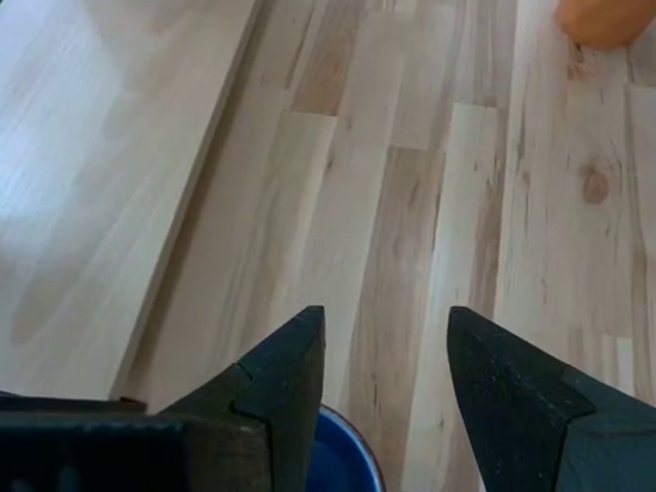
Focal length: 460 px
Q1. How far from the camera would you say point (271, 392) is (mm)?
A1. ~65 mm

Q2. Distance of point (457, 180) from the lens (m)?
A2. ~0.329 m

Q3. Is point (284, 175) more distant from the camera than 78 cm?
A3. No

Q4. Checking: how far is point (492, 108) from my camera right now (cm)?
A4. ~35.1 cm

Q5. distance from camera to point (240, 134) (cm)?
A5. ~35.7 cm

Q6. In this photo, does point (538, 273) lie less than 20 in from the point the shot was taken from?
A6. Yes

